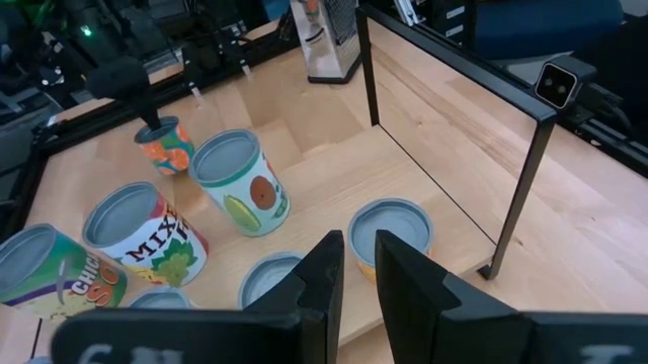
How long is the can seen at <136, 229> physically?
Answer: 4.0 inches.
